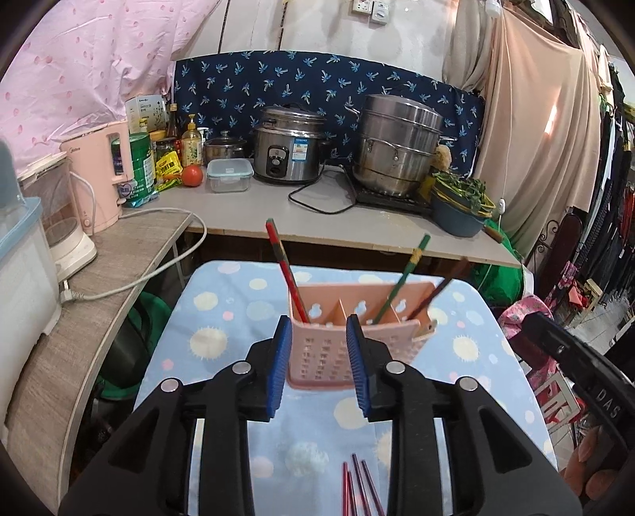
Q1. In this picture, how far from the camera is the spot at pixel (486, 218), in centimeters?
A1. 65.3 cm

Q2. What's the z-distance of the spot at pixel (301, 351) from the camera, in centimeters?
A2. 25.0 cm

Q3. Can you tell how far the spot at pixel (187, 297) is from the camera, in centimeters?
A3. 40.6 cm

